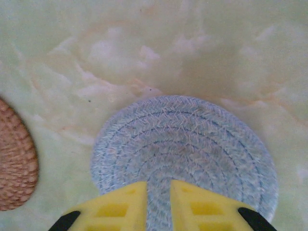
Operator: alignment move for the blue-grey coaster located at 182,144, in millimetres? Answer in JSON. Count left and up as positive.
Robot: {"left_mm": -13, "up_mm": 14}
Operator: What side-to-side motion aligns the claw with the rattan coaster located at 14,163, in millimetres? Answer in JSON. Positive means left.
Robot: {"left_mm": 109}
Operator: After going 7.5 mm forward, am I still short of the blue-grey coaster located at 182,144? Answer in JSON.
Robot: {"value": true}
